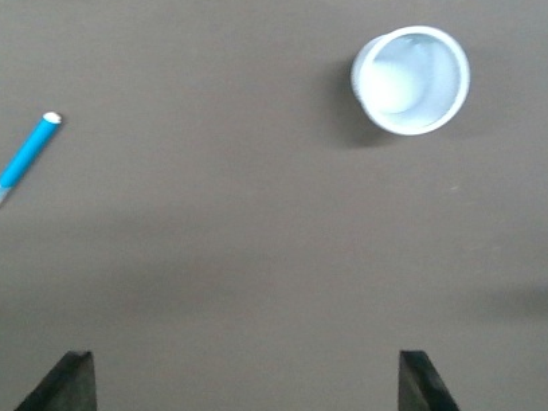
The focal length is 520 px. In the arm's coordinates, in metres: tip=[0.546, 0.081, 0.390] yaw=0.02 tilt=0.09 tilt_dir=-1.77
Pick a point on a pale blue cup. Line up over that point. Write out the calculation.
Pale blue cup: pixel (411, 70)
Spot straight below the gripper: (264, 164)
Offset right in the image: about 0.151 m
Offset up in the image: about 0.096 m
Image right, in the arm's axes = (cos(yaw), sin(yaw)) = (cos(0.02), sin(0.02)) = (1.000, 0.020)
Image up, in the arm's axes = (-sin(yaw), cos(yaw)) = (-0.020, 1.000)
Move = offset right * image right + offset up * image up = 0.151 * (1.000, 0.020) + 0.096 * (-0.020, 1.000) = (0.149, 0.099) m
Goal = tip + move = (0.546, 0.081) + (0.149, 0.099) = (0.695, 0.180) m
Length of the move = sqrt(0.149^2 + 0.099^2) = 0.179 m
Lined up already (within 0.02 m)? 0.179 >= 0.02, so no
